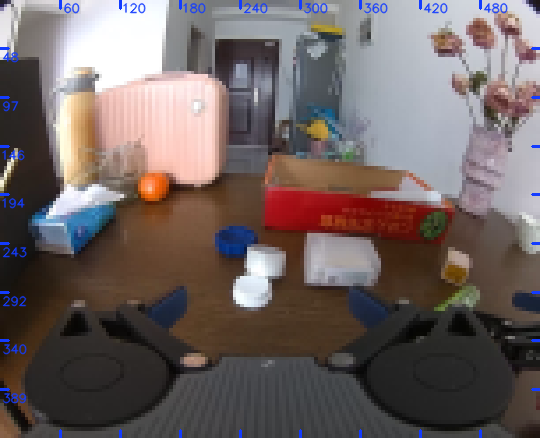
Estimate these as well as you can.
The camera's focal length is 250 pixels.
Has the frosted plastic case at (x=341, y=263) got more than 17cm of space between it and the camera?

Yep

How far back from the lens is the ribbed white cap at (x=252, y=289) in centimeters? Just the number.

24.2

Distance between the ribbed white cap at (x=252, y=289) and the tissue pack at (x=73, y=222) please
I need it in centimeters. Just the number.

26.2

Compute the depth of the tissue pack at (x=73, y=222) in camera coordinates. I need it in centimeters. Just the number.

27.0

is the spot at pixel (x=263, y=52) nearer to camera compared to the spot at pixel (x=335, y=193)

Nope

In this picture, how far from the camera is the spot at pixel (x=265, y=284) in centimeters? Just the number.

25.0

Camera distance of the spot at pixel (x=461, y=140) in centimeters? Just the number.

78.0

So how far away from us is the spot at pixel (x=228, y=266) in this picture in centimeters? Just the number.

29.6

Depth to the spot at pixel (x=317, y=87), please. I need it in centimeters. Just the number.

260.4

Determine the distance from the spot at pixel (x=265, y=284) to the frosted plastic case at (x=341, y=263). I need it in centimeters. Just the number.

8.2

